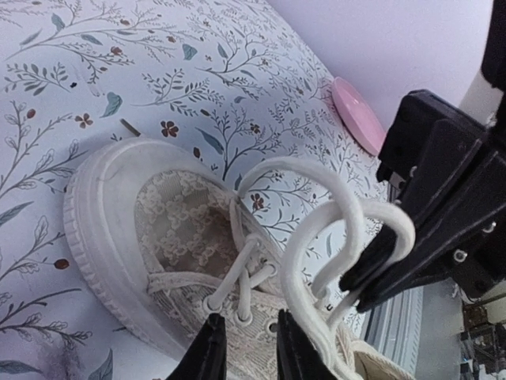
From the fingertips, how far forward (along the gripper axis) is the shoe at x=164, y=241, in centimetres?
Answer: about 3.7 centimetres
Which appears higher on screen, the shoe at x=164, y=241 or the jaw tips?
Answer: the shoe at x=164, y=241
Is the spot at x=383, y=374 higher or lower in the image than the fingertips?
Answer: lower
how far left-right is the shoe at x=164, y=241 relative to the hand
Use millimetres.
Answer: left by 42 millimetres
